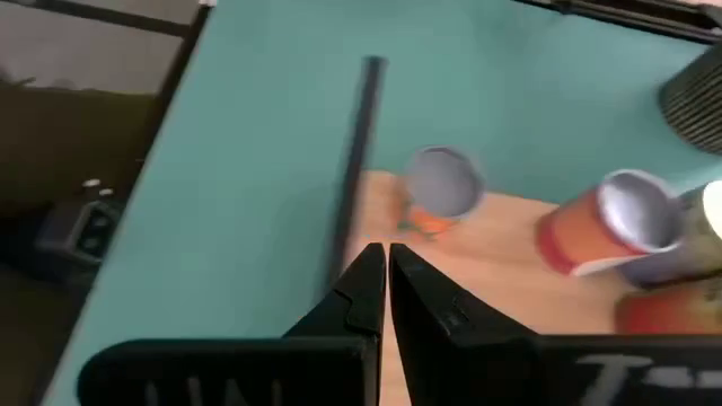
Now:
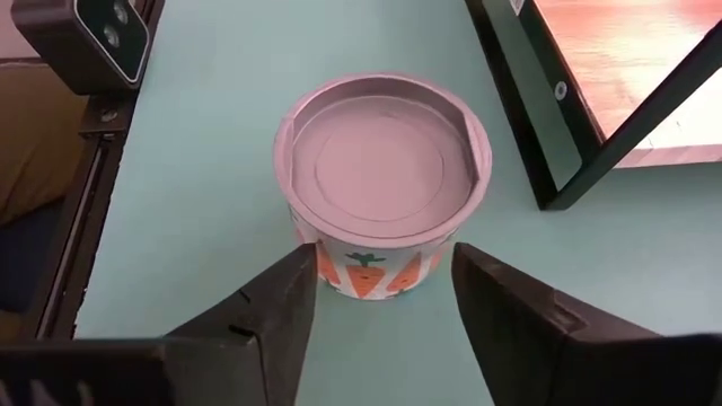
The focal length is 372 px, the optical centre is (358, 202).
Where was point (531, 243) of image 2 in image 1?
out of view
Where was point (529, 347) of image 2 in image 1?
on the gripper
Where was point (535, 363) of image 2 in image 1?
on the gripper
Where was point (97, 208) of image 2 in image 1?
[60, 333]
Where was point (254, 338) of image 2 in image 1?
on the gripper
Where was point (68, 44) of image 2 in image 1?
[58, 253]
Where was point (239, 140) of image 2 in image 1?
[153, 302]
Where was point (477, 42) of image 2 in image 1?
[327, 257]
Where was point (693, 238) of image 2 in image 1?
out of view
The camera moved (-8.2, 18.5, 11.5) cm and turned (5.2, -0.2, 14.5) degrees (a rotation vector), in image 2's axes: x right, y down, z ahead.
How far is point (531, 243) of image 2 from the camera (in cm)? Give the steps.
In image 1: out of view, so can't triangulate
Depth ≈ 16.1 cm
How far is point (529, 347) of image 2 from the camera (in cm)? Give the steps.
In image 1: it moves with the camera, so can't triangulate
Depth ≈ 6.9 cm
